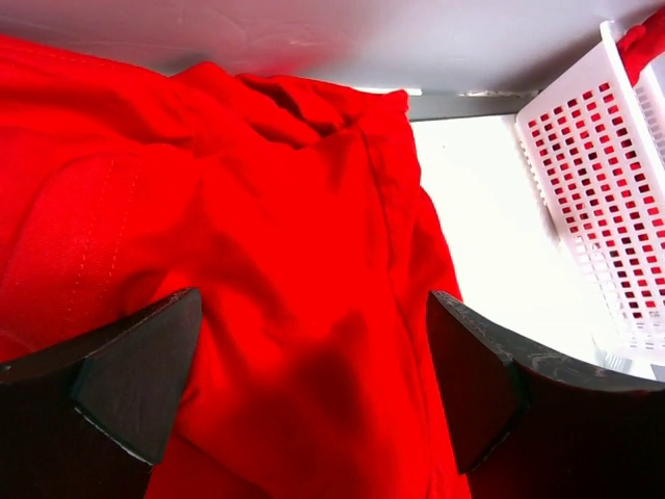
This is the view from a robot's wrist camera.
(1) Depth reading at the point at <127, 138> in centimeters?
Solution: roughly 15.4 cm
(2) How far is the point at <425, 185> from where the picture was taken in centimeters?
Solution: roughly 28.3 cm
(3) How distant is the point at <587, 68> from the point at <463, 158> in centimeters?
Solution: roughly 14.5 cm
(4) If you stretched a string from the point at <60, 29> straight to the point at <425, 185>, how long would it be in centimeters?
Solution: roughly 21.8 cm
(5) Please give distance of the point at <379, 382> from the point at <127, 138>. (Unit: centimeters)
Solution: roughly 14.2 cm
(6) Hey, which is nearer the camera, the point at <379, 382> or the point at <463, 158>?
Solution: the point at <379, 382>
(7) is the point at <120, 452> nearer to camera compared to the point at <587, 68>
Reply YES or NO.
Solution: YES
